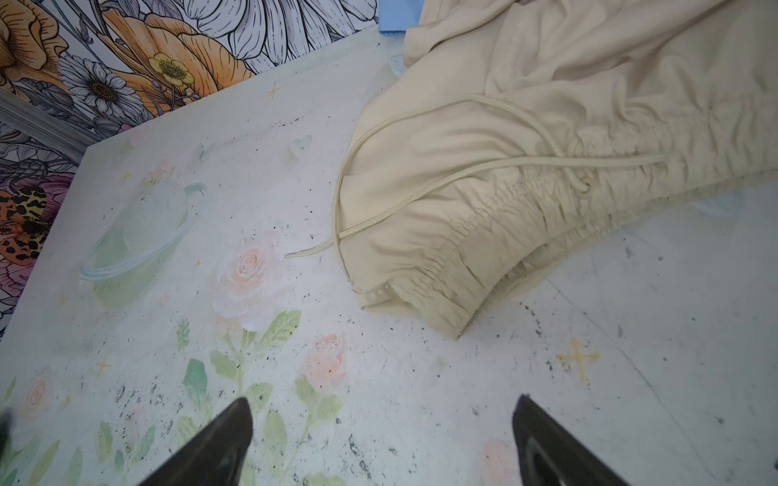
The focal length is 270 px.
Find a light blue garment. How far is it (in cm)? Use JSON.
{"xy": [395, 15], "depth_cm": 33.9}
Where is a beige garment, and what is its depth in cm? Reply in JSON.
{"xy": [644, 76], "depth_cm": 17.0}
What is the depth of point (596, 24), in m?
0.180
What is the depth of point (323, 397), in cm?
24.1
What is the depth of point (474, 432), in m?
0.195
